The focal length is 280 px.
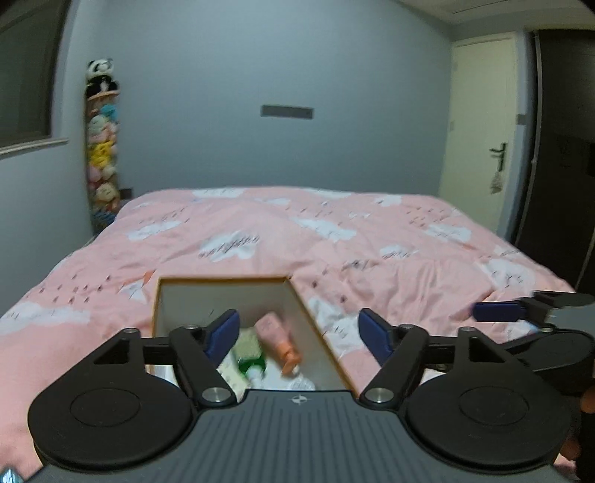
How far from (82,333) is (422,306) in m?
0.599

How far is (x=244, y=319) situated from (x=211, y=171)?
1.857 m

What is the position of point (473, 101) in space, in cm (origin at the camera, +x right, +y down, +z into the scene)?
(165.7, -138.8, 196.1)

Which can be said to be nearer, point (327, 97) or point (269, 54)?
point (269, 54)

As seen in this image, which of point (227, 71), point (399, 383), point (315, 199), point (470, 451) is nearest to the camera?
point (470, 451)

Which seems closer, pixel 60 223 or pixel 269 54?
pixel 60 223

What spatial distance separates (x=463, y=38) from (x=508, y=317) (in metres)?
3.156

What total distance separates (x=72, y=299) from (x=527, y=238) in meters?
2.691

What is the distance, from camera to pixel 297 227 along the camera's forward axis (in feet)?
2.678

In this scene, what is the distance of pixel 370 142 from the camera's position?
89.74 inches

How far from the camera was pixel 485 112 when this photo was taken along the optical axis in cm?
185.2

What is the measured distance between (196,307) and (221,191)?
104.2 centimetres

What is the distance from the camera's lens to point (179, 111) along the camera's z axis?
1.809 metres

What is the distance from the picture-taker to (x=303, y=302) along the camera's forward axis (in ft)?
1.282

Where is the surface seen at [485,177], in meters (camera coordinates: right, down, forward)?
(1.673, -0.635, 2.011)

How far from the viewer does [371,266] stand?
0.667m

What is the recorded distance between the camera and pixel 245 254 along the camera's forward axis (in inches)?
28.49

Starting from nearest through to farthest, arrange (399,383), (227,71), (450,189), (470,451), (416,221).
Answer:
(470,451), (399,383), (416,221), (227,71), (450,189)

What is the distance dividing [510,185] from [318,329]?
7.555 feet

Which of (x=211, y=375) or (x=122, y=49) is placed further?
(x=122, y=49)

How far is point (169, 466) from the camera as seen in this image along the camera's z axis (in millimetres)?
35

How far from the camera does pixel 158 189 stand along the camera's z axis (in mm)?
2010

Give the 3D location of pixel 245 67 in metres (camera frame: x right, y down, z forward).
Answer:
(-0.407, -1.405, 1.806)
